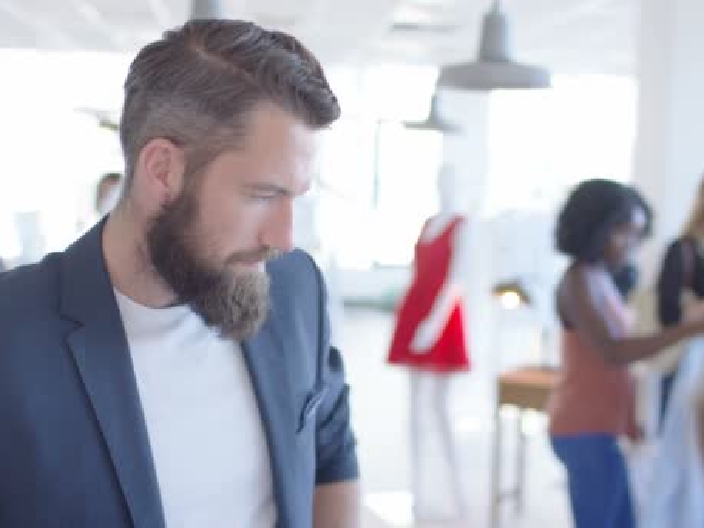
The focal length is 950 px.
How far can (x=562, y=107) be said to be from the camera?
12.8m

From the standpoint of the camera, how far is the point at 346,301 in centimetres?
1327

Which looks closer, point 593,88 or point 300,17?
point 300,17

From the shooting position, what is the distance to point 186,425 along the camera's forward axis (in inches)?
48.2

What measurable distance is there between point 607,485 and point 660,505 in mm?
155

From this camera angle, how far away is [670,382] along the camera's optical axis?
3.48m

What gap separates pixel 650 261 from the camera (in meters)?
4.71

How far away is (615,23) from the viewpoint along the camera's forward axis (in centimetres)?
797

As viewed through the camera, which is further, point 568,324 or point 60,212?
point 60,212

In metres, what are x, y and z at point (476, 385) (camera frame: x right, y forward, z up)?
(1.04, 8.00, -1.02)

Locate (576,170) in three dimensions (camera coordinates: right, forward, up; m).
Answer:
(3.02, 12.80, 1.25)

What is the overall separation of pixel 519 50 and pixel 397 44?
4.15ft

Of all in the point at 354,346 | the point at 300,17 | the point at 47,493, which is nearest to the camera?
the point at 47,493

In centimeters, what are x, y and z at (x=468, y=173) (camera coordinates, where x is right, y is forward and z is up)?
(147, 1202, 114)

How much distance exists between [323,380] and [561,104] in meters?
12.0

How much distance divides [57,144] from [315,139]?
1203 cm

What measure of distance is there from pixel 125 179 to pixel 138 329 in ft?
0.66

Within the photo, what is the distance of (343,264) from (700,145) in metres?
8.99

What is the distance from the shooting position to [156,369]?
4.02 ft

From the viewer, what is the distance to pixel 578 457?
9.31 ft

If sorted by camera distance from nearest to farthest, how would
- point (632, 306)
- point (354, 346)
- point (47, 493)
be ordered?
1. point (47, 493)
2. point (632, 306)
3. point (354, 346)

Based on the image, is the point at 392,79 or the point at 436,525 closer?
the point at 436,525

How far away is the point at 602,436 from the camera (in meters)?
2.80
